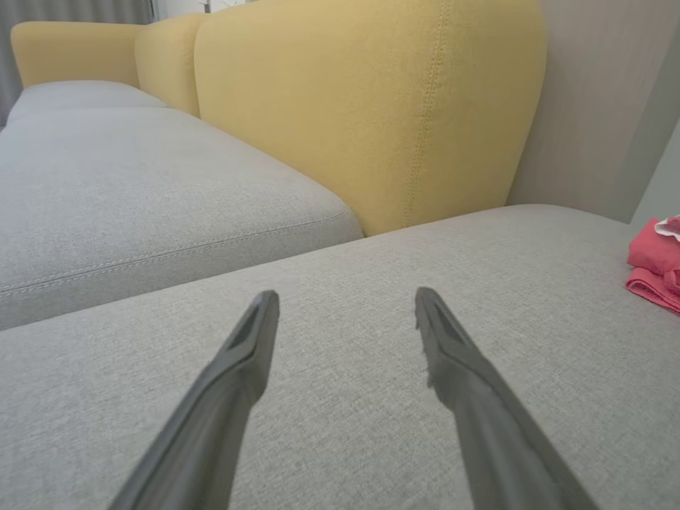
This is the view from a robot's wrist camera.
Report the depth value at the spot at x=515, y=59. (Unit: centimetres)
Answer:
51.5
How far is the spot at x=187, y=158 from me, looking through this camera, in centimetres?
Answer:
61.9
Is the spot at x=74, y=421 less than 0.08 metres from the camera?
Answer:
No
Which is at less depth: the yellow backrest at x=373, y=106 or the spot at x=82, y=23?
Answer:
yellow backrest at x=373, y=106
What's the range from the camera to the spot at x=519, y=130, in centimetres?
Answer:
59.7
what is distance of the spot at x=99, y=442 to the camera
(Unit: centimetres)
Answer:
15.1
